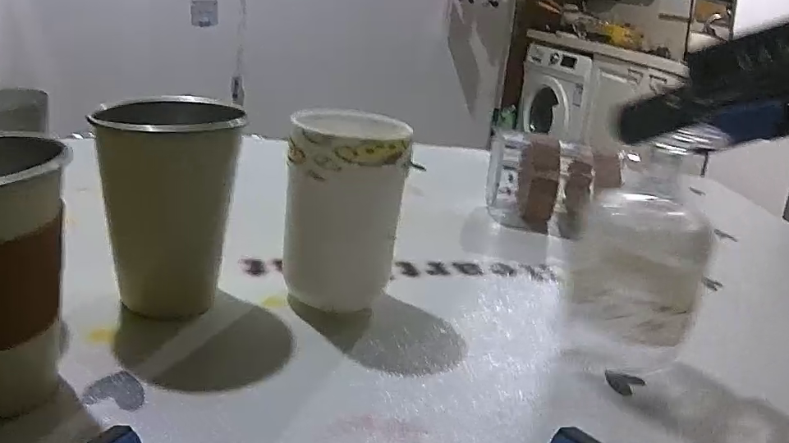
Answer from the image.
width across the white cup at pixel (348, 162) - 5.6 cm
range to the white cup at pixel (348, 162) - 27.8 cm
object length the white cup at pixel (348, 162) - 10.8 cm
